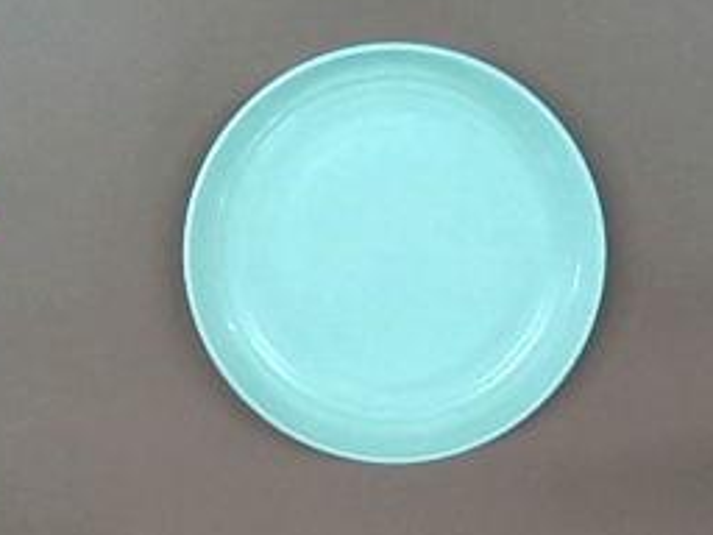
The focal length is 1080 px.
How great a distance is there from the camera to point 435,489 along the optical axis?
1.827 ft

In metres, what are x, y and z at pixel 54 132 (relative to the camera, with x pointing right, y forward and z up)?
(-0.146, 0.535, 0.064)

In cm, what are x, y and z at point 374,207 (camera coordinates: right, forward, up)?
(0.9, 53.1, 2.8)

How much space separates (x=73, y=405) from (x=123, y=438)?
3.1 cm

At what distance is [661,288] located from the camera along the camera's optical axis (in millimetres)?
535

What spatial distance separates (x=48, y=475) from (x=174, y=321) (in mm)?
110

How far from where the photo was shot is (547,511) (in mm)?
556

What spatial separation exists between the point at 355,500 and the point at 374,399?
0.191 ft

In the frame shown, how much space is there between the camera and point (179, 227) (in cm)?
54.0

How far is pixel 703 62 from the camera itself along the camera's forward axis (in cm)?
51.8

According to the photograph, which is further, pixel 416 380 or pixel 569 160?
pixel 416 380

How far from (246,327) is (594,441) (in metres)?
0.188

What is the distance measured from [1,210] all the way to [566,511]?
326mm

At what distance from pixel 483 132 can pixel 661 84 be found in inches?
3.39

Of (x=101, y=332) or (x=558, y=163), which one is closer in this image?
(x=558, y=163)

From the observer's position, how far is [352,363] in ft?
1.785

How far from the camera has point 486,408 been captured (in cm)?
53.4

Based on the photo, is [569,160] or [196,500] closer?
[569,160]

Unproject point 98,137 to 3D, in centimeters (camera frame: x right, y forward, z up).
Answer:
(-12.4, 53.5, 6.1)

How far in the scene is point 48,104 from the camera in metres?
0.533

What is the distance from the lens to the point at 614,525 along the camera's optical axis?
21.89 inches
